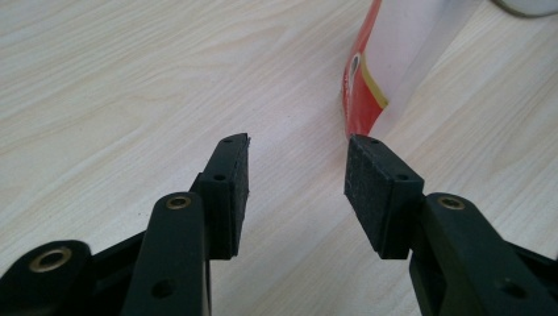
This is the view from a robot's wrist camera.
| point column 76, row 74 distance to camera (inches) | 7.7 |
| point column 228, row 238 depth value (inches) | 3.2 |
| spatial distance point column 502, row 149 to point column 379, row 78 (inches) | 4.7 |
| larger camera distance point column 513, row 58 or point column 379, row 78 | point column 513, row 58 |
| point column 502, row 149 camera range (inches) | 6.8 |
